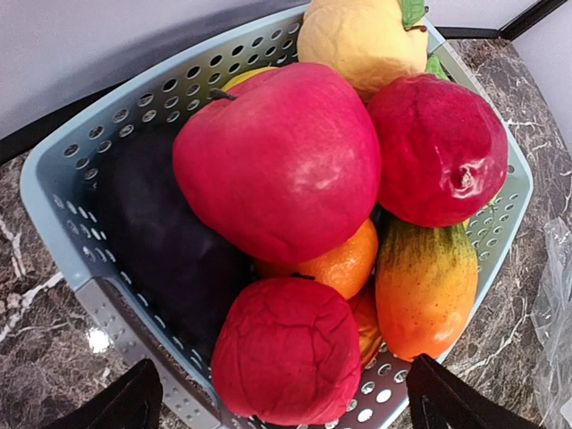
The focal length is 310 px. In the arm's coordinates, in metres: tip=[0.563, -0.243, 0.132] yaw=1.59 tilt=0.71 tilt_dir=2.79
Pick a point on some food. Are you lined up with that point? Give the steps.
Food: pixel (284, 364)
Spot straight below the gripper: (283, 376)
Offset right in the picture: about 0.001 m
Offset up in the picture: about 0.004 m
Picture right, in the arm's axes = (cos(yaw), sin(yaw)) = (cos(1.59), sin(1.59)) = (-0.019, 1.000)
Picture up, in the arm's axes = (-sin(yaw), cos(yaw)) = (-1.000, -0.019)
Move = offset right * picture right + offset up * picture up = 0.001 * (-0.019, 1.000) + 0.004 * (-1.000, -0.019) = (-0.004, 0.001) m
Goal = tip + move = (0.563, -0.243) + (-0.004, 0.001) = (0.559, -0.242) m
Distance to move = sqrt((-0.004)^2 + 0.001^2) = 0.004 m
Lined up (within 0.02 m)? 0.004 < 0.02, so yes
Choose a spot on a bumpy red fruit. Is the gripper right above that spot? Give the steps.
Bumpy red fruit: pixel (277, 163)
Spot straight below the gripper: (283, 376)
Offset right in the picture: about -0.009 m
Offset up in the picture: about 0.063 m
Picture right, in the arm's axes = (cos(yaw), sin(yaw)) = (cos(1.59), sin(1.59)) = (-0.019, 1.000)
Picture up, in the arm's axes = (-sin(yaw), cos(yaw)) = (-1.000, -0.019)
Move = offset right * picture right + offset up * picture up = -0.009 * (-0.019, 1.000) + 0.063 * (-1.000, -0.019) = (-0.063, -0.010) m
Goal = tip + move = (0.563, -0.243) + (-0.063, -0.010) = (0.500, -0.253) m
Distance to move = sqrt((-0.063)^2 + (-0.010)^2) = 0.064 m
Lined up (within 0.02 m)? 0.064 >= 0.02, so no
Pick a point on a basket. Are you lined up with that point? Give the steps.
Basket: pixel (58, 183)
Spot straight below the gripper: (283, 376)
Offset right in the picture: about -0.100 m
Offset up in the picture: about 0.076 m
Picture right, in the arm's axes = (cos(yaw), sin(yaw)) = (cos(1.59), sin(1.59)) = (-0.019, 1.000)
Picture up, in the arm's axes = (-sin(yaw), cos(yaw)) = (-1.000, -0.019)
Move = offset right * picture right + offset up * picture up = -0.100 * (-0.019, 1.000) + 0.076 * (-1.000, -0.019) = (-0.074, -0.101) m
Goal = tip + move = (0.563, -0.243) + (-0.074, -0.101) = (0.489, -0.344) m
Distance to move = sqrt((-0.074)^2 + (-0.101)^2) = 0.125 m
Lined up (within 0.02 m)? 0.125 >= 0.02, so no
